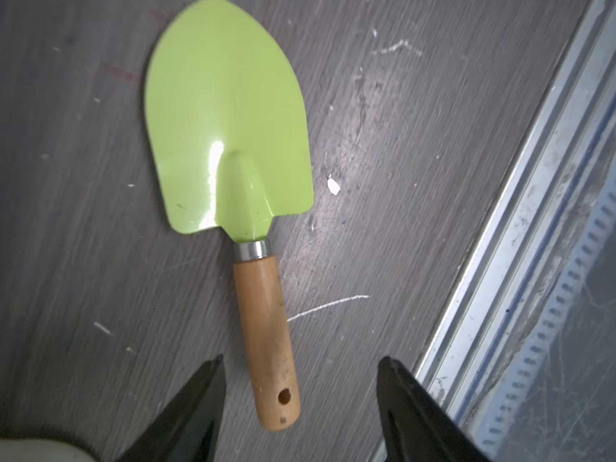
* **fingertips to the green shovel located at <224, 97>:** Left 3 centimetres / up 8 centimetres / forward 7 centimetres
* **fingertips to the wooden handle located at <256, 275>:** Left 2 centimetres / up 1 centimetre / forward 4 centimetres
